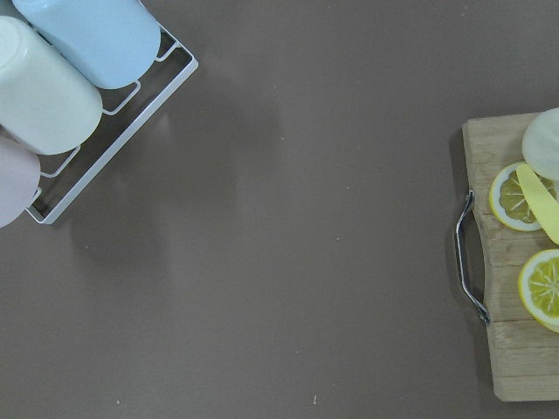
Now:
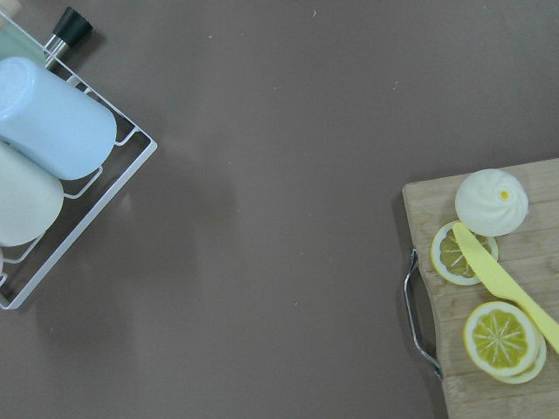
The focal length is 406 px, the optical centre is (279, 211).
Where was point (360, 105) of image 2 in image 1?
[424, 29]
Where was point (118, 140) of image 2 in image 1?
[158, 55]
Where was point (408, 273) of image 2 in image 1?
[461, 215]
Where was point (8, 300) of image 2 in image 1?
[42, 215]
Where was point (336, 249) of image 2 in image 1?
[385, 185]
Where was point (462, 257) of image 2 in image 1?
[524, 200]
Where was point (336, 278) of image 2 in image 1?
[383, 215]
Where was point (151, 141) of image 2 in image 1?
[192, 59]
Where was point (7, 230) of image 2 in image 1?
[45, 136]
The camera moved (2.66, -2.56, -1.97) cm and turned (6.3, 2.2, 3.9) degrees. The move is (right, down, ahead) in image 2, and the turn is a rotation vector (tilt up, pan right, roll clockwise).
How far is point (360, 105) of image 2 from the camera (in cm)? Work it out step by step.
In image 1: (424, 29)
Lens distortion: small
Without the rotation = (424, 29) rotated by (-6.3, -2.2, -3.9) degrees = (390, 74)
Parallax in y = 74 - 105 = -31 px
Pixels from centre = 74 - 211 = -137 px
Depth = (focal length × move down - pixels from centre × move ahead) / parallax = (406 × (-2.56) - (-137) × (-1.97)) / (-31) = (-1039.36 - 269.89) / (-31) = -1309.25 / (-31) = 42.2 cm
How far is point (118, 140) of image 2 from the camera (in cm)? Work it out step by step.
In image 1: (158, 55)
Lens distortion: small
Without the rotation = (158, 55) rotated by (-6.3, -2.2, -3.9) degrees = (137, 112)
Parallax in y = 112 - 140 = -28 px
Pixels from centre = 112 - 211 = -99 px
Depth = (focal length × move down - pixels from centre × move ahead) / parallax = (406 × (-2.56) - (-99) × (-1.97)) / (-28) = (-1039.36 - 195.03) / (-28) = -1234.39 / (-28) = 44.1 cm
